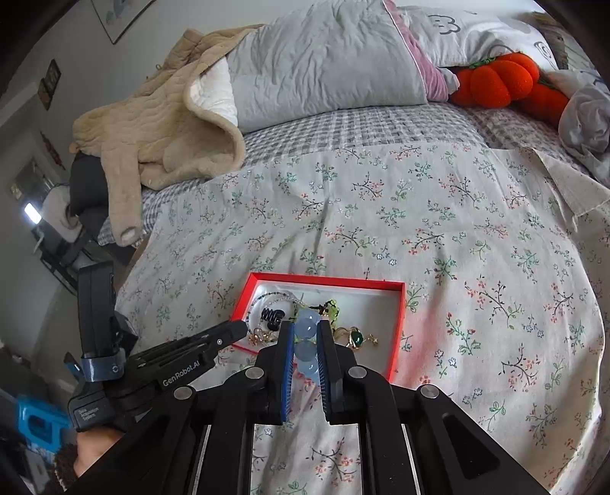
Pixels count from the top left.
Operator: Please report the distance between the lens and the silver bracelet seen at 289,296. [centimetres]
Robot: 26.8
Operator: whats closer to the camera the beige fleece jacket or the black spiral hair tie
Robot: black spiral hair tie
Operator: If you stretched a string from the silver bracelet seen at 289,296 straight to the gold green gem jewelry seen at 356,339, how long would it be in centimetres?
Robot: 10.0
